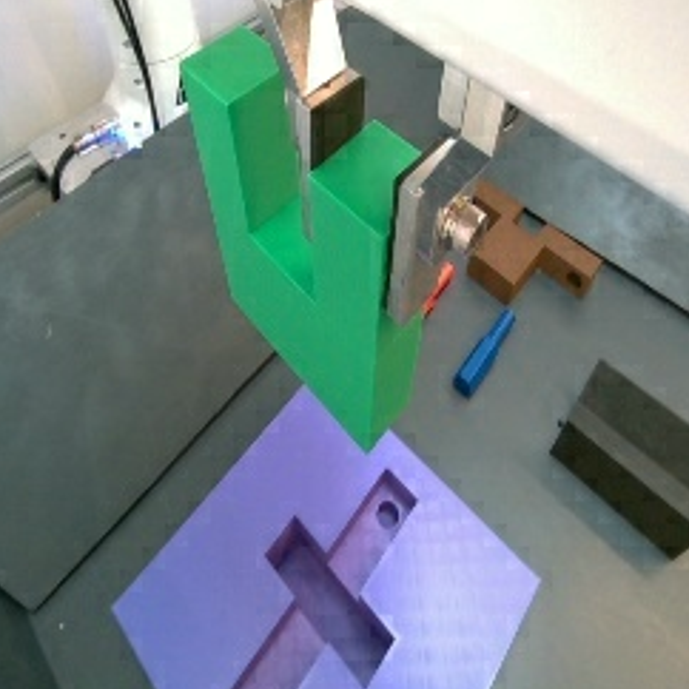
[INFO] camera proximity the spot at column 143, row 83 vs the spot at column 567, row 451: The spot at column 567, row 451
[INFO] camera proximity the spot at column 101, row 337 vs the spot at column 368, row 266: The spot at column 368, row 266
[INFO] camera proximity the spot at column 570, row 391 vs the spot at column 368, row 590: The spot at column 368, row 590
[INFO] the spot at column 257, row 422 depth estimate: 18.3 inches
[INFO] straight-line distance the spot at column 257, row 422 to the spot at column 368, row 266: 13.7 inches
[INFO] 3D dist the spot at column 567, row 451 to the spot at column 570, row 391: 2.8 inches
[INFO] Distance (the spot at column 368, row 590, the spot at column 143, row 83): 19.3 inches
